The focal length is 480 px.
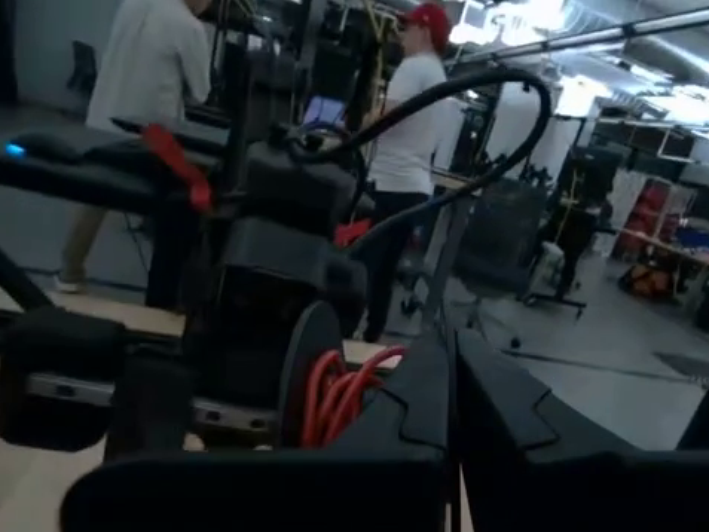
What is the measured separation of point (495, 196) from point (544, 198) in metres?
0.376

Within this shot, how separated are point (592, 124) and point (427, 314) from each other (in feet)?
11.251

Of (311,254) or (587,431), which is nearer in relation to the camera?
(587,431)

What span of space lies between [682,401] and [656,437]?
743 millimetres

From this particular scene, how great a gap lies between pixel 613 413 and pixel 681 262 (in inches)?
125.84

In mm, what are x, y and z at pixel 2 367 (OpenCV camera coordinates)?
(-138, 40, 203)

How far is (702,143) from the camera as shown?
480.3cm

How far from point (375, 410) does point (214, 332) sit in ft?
0.595

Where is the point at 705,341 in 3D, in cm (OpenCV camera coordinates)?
(361.3, 77.5, 460.8)

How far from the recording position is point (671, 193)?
16.461 feet

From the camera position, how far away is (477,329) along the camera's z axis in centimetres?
314.3

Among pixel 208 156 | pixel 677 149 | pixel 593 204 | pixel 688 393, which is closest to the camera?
pixel 208 156

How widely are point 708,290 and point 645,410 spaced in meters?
2.794

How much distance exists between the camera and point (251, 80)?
0.435m

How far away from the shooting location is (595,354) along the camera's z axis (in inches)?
134.92

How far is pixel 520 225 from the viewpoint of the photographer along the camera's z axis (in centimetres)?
326.5

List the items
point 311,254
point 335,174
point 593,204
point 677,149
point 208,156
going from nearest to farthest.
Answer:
1. point 311,254
2. point 335,174
3. point 208,156
4. point 593,204
5. point 677,149

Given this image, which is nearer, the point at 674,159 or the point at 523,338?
the point at 523,338

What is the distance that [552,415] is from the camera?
0.063m

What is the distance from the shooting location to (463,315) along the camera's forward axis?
10.729 ft

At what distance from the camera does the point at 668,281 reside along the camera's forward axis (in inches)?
196.52

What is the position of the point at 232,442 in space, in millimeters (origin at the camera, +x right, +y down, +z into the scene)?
(-56, 83, 232)

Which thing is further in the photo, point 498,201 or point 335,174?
point 498,201
